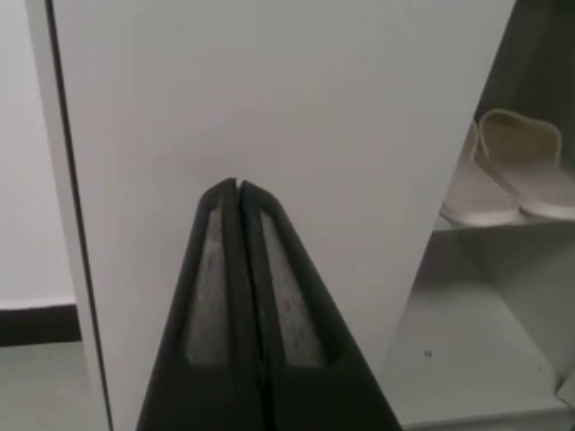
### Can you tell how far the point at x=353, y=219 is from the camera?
Approximately 14.0 in.

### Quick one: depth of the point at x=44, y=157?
Approximately 21.7 in.

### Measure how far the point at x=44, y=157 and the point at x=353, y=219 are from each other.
Approximately 14.3 in.

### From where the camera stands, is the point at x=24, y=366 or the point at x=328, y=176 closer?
The point at x=328, y=176.

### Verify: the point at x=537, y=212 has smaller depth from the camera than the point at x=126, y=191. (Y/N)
N.

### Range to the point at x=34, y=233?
Approximately 23.9 in.

